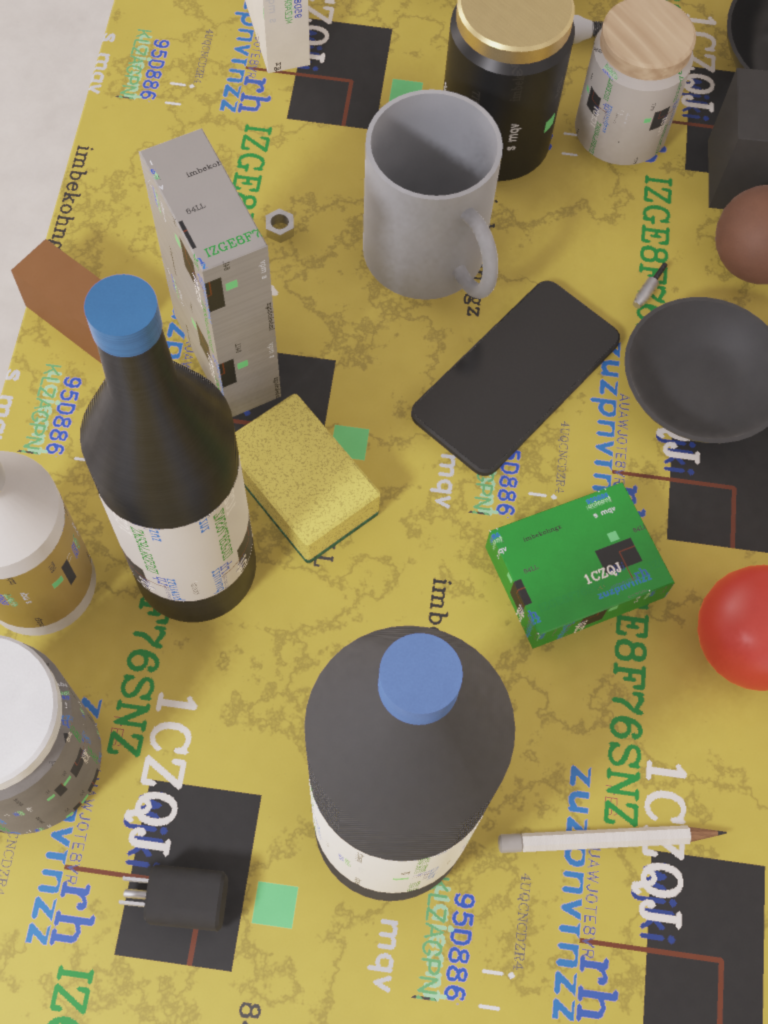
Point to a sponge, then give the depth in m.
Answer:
(304, 479), 0.796 m

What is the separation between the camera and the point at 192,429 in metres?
0.605

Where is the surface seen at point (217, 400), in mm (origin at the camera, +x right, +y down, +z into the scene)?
(-82, -55, 630)

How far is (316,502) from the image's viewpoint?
2.593ft

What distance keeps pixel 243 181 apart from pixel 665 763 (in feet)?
1.635

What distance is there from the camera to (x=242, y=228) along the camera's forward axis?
70.2 centimetres

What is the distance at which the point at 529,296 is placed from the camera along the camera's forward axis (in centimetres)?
88.5

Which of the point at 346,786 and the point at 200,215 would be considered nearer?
the point at 346,786

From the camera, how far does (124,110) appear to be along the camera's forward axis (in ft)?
3.108

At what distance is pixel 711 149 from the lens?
938 millimetres

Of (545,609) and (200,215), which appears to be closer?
(200,215)

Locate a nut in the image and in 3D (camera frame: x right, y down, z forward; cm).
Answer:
(276, 219), at (-7.6, -20.7, 90.8)

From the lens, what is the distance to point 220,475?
0.636m

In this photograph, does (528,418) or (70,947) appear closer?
(70,947)

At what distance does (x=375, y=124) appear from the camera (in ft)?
2.662

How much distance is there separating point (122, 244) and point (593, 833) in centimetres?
50.7

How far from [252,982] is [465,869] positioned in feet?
0.441

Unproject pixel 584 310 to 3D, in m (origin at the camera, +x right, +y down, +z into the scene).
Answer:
(0.138, -0.138, 0.882)

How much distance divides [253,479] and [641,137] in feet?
1.233
